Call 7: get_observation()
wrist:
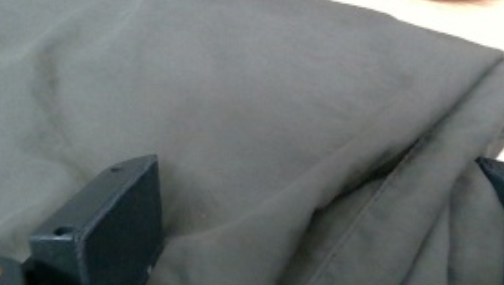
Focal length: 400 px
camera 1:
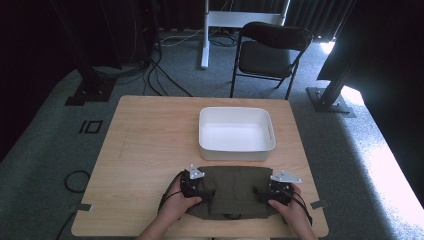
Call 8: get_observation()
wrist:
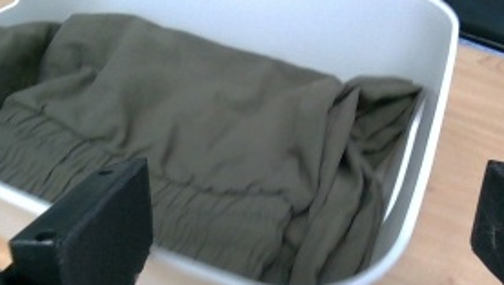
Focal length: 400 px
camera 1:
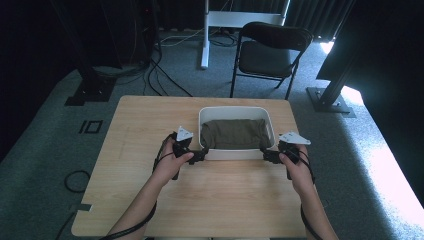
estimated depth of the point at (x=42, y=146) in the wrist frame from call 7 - 10cm.
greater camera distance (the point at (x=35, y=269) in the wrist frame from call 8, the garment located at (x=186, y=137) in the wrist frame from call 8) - The garment located at (x=186, y=137) in the wrist frame from call 8.
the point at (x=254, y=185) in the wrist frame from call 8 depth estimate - 18cm.
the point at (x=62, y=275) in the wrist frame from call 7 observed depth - 6cm.
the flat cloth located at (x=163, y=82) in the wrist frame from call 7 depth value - 11cm.
